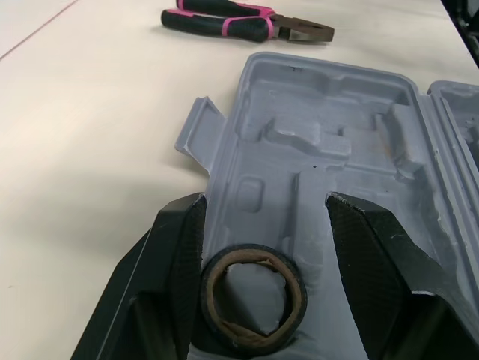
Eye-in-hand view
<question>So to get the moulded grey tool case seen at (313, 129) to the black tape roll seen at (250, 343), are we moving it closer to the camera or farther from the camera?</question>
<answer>closer</answer>
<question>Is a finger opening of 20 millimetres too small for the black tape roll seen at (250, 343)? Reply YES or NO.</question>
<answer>YES</answer>
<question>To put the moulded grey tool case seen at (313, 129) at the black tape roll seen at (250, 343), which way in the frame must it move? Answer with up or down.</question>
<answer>down</answer>
